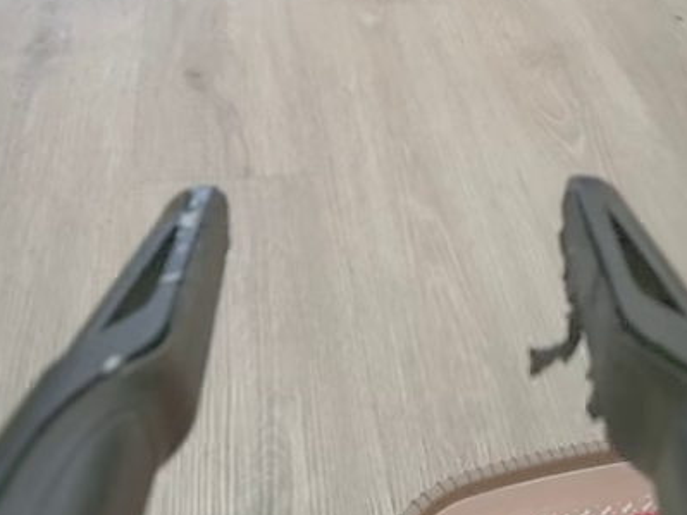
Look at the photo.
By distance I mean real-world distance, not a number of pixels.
* **distance the point at (186, 80) to the point at (636, 85):** 50.6 centimetres.
* **nearer item, the point at (186, 80) vs the point at (481, 260):** The point at (481, 260).
* **the point at (612, 512) distance to camera:** 48.8 centimetres.
* **lens-to-point at (229, 104) distance:** 86.9 centimetres.
* **the point at (481, 260) ↔ the point at (612, 512) distance:** 29.0 centimetres.
* **the point at (145, 135) depth value:** 83.0 centimetres.
* **the point at (636, 85) z distance from camera:** 92.4 centimetres.
* **depth at the point at (85, 61):** 90.5 centimetres.
